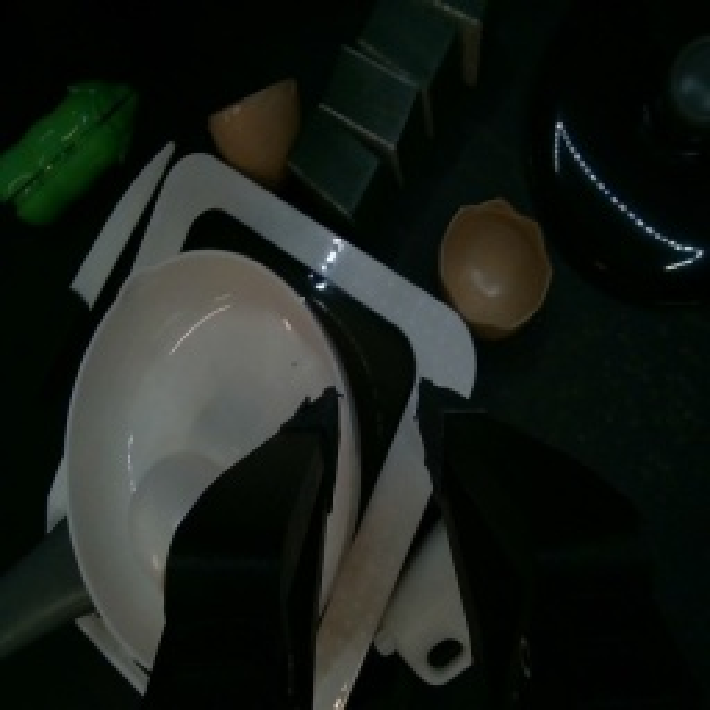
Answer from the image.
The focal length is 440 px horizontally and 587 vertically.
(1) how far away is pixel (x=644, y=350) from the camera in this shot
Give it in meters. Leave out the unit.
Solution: 0.122
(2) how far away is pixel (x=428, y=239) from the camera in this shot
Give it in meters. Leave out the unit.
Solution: 0.136
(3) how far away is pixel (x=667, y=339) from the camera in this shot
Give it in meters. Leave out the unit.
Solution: 0.121
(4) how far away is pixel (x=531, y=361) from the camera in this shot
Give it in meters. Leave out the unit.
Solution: 0.127
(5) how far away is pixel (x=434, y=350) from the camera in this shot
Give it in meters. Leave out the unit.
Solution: 0.113
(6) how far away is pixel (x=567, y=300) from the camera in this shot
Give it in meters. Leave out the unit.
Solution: 0.127
